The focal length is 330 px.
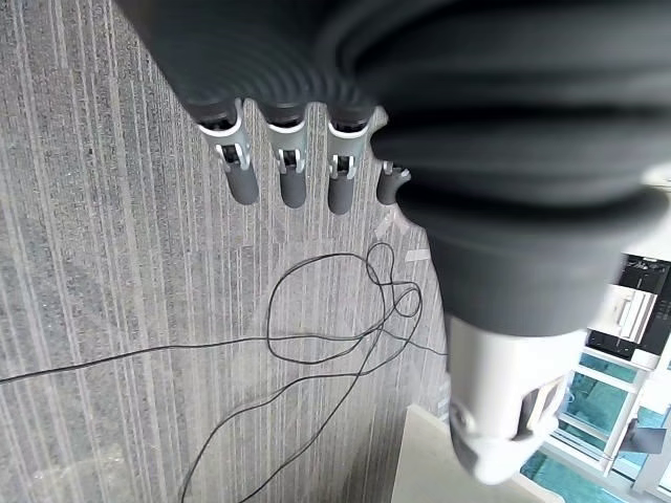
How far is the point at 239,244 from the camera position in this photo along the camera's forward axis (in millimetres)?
738

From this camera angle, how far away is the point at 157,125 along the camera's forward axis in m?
0.579

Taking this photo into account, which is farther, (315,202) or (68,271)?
(315,202)

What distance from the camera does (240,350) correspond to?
2.673 feet

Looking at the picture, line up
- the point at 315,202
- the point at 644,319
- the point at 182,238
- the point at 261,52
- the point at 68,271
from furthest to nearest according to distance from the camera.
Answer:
the point at 644,319 → the point at 315,202 → the point at 182,238 → the point at 68,271 → the point at 261,52

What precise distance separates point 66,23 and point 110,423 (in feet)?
2.339

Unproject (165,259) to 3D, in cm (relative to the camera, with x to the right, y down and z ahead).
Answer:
(-34.3, -2.6, 64.6)

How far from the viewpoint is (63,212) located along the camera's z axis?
52.9 cm

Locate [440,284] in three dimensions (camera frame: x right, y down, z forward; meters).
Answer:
(0.020, 0.002, 0.061)

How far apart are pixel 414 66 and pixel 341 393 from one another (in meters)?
1.167

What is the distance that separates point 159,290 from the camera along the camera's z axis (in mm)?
657

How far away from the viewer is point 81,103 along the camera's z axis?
505 millimetres

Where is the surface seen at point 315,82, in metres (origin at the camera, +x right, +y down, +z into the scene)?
(-0.004, -0.039, 0.066)

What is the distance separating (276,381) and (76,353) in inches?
18.59

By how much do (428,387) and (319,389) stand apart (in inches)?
29.23

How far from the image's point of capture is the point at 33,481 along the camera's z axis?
0.598 meters

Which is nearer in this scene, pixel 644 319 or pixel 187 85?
pixel 187 85

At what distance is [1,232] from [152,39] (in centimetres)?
63.8

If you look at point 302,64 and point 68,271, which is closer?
point 302,64

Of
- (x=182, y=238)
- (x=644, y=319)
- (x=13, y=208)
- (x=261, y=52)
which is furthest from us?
(x=644, y=319)

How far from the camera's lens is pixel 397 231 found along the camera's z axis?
108.7 centimetres

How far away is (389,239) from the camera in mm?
1069

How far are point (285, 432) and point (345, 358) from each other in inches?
11.31
